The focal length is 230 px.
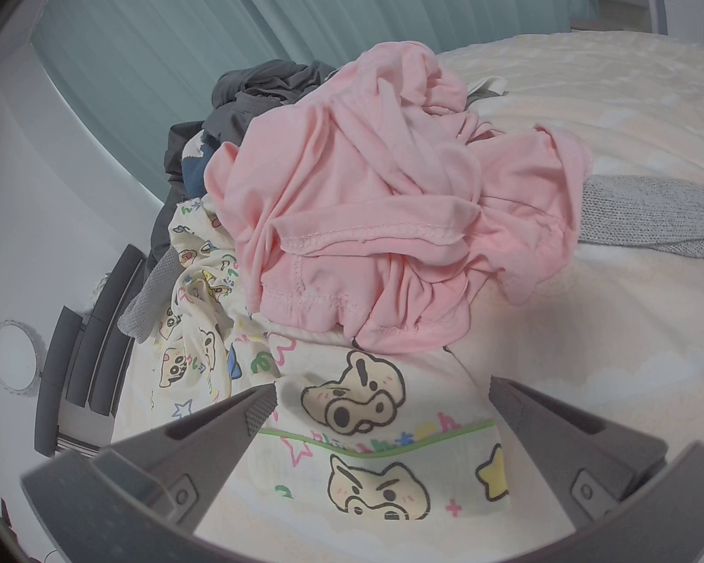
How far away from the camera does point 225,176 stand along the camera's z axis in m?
0.128

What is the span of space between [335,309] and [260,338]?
0.067 meters

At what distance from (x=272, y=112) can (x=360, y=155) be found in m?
0.061

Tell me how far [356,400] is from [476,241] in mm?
94

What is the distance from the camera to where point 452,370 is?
0.310 feet

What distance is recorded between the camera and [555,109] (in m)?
0.142

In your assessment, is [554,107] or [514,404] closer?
[514,404]

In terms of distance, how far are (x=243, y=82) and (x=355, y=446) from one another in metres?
0.344

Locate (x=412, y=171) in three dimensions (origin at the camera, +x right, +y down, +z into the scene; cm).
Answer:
(2.4, -4.5, 8.5)

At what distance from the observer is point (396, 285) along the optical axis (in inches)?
4.00

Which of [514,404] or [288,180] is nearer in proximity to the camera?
[514,404]

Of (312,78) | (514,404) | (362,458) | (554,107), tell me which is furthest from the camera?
(312,78)

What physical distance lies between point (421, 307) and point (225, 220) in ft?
0.413

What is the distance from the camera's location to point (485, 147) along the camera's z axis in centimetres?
9.3

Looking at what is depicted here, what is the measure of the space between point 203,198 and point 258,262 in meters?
0.141

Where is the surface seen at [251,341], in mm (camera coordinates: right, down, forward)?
(-66, 39, 141)

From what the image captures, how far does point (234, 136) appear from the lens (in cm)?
18.7

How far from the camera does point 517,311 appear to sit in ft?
0.314

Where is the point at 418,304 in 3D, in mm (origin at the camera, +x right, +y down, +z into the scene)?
(32, 11, 105)

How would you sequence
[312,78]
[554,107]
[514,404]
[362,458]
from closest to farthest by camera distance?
[514,404], [362,458], [554,107], [312,78]

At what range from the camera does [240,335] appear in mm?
149

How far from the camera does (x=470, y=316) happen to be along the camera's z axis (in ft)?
0.353

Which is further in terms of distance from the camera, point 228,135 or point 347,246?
point 228,135
